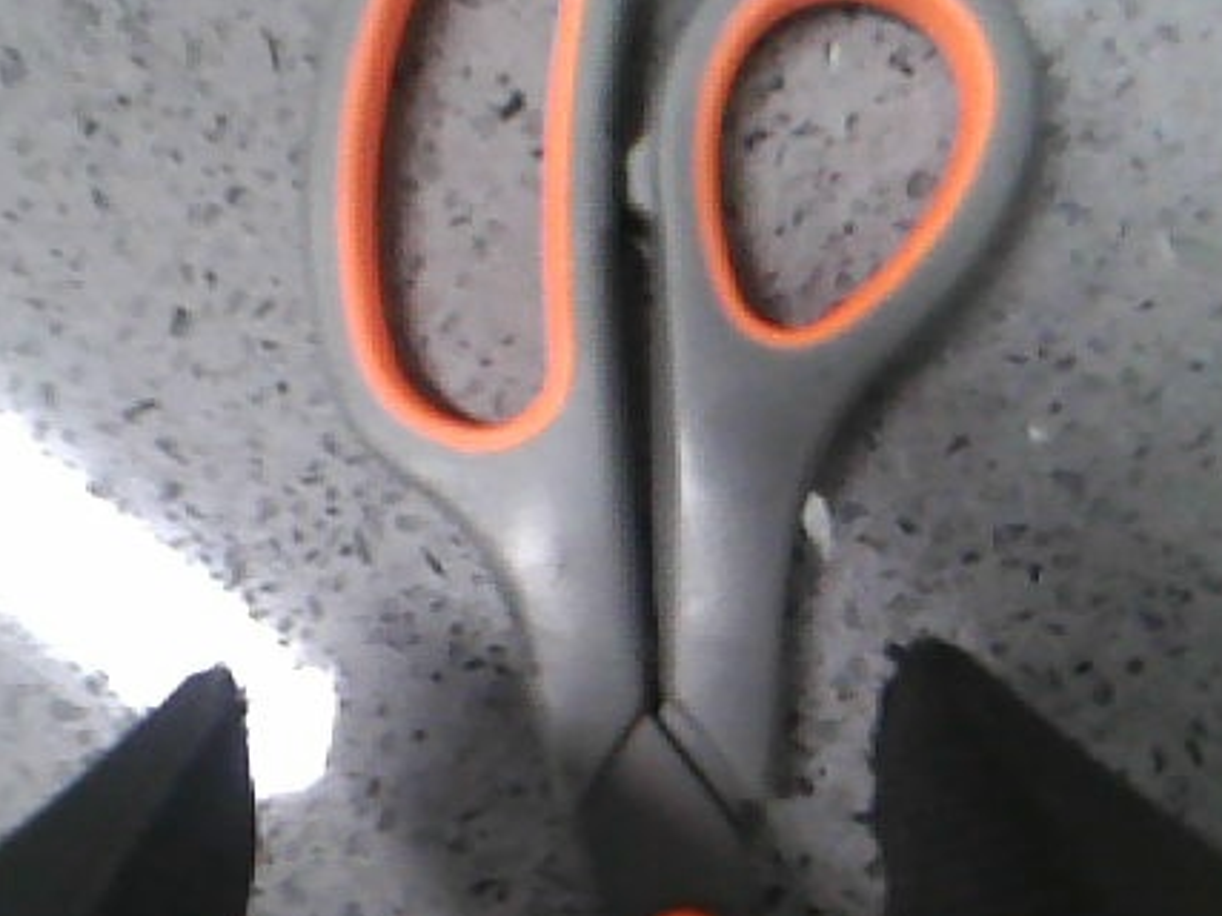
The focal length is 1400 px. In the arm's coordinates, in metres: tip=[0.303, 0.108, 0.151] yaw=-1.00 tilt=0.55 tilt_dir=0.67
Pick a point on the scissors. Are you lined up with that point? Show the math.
Scissors: pixel (633, 510)
Spot straight below the gripper: (599, 739)
Gap right in the image ≈ 0.004 m
Gap up in the image ≈ 0.023 m
Image right, in the arm's axes = (cos(yaw), sin(yaw)) = (cos(-1.00), sin(-1.00)) = (0.540, -0.841)
Image up, in the arm's axes = (-sin(yaw), cos(yaw)) = (0.841, 0.540)
Move = gap right · image right + gap up · image up = 0.004 · (0.540, -0.841) + 0.023 · (0.841, 0.540) = (0.022, 0.009) m
New position = tip + move = (0.303, 0.108) + (0.022, 0.009) = (0.325, 0.117) m
Distance to move = √(0.022² + 0.009²) = 0.024 m
Lined up (within 0.02 m)? 0.024 ≥ 0.02, so no
